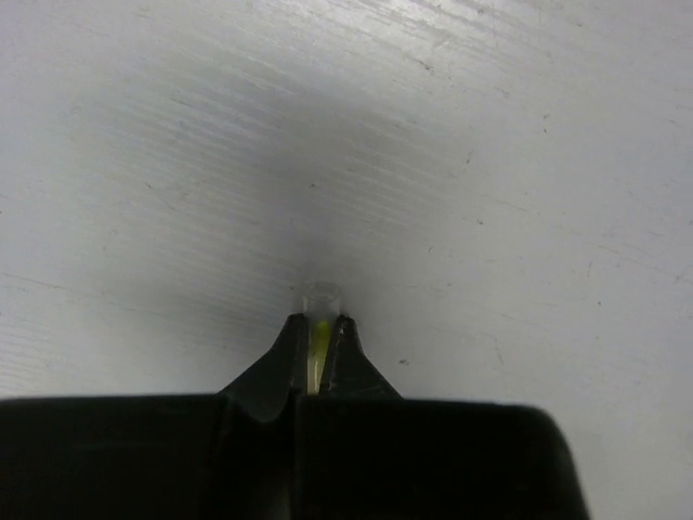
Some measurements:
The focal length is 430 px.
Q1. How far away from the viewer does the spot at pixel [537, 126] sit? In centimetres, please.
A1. 12.4 centimetres

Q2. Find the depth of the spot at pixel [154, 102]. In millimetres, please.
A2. 118 millimetres

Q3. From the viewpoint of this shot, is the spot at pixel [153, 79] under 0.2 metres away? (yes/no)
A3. yes

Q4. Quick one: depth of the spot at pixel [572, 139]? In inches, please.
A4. 5.0 inches

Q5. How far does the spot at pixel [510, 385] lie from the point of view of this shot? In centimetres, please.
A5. 17.1 centimetres

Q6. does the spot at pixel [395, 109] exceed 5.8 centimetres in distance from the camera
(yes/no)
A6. yes

